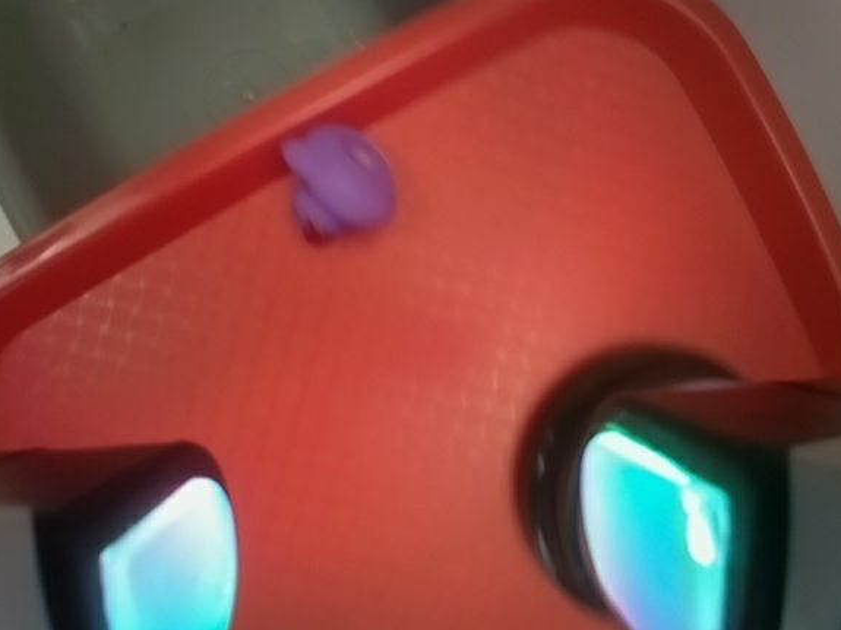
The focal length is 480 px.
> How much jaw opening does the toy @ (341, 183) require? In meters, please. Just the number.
0.027
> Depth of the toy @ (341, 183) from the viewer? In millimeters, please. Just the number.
124
